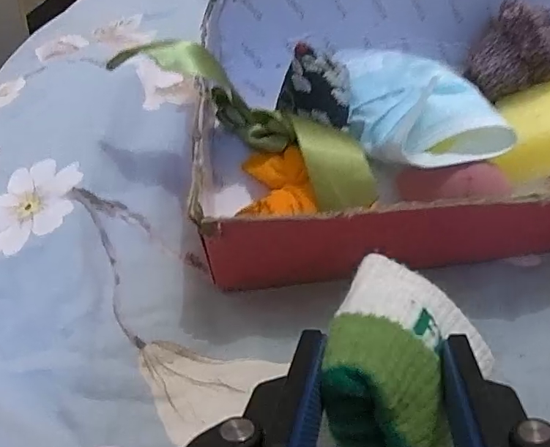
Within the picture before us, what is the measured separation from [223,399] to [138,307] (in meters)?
0.051

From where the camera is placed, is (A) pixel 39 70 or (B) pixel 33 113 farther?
(A) pixel 39 70

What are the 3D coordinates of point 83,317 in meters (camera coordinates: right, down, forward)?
(-0.080, 0.037, 0.171)

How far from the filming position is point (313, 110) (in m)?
0.211

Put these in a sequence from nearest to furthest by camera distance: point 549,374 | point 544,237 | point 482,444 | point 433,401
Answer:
point 482,444, point 433,401, point 549,374, point 544,237

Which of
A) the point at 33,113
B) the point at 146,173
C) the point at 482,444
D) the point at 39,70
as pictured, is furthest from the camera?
the point at 39,70

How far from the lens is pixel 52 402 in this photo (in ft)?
0.496

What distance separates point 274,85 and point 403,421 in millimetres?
221

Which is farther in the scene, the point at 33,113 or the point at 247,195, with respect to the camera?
the point at 33,113

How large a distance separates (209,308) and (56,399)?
0.075m

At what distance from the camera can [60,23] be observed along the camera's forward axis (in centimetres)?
37.2

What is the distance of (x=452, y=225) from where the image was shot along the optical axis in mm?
160

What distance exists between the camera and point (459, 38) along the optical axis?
0.272m

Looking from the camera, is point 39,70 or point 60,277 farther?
point 39,70

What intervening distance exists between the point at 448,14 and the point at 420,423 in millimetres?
257

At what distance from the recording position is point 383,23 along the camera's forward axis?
261 millimetres

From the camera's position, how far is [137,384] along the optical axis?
157 mm

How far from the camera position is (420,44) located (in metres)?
0.276

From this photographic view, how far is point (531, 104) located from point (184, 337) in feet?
0.669

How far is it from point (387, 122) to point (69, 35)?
0.972 ft

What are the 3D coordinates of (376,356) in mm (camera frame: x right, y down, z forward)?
(23, 32, 103)

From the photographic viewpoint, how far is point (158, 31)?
0.314 m

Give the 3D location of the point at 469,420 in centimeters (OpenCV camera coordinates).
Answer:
(3.6, 3.8, 7.4)
